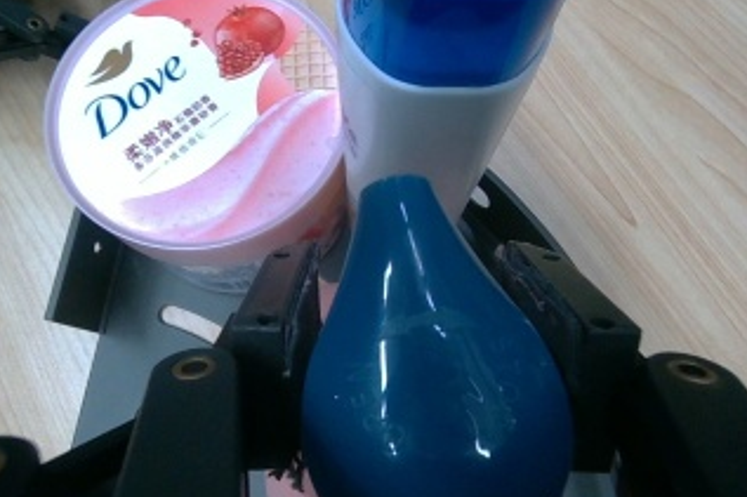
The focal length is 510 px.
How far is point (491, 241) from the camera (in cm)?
21.7
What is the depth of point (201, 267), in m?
0.165
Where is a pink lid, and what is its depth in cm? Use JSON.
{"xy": [192, 107], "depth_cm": 15.8}
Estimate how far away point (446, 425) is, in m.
0.067
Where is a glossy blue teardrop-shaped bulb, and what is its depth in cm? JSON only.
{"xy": [439, 420], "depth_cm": 6.7}
